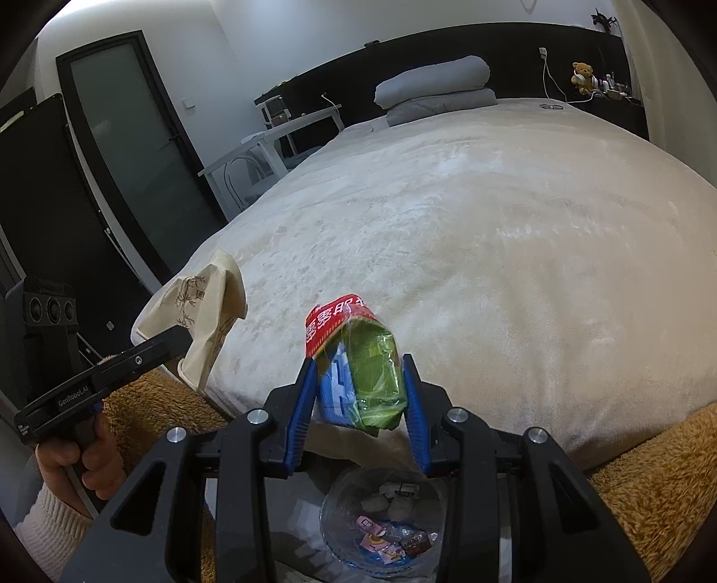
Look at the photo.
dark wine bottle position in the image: not in view
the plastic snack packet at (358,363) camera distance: 10.6 cm
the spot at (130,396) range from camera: 24.5 cm
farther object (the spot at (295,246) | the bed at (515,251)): the spot at (295,246)
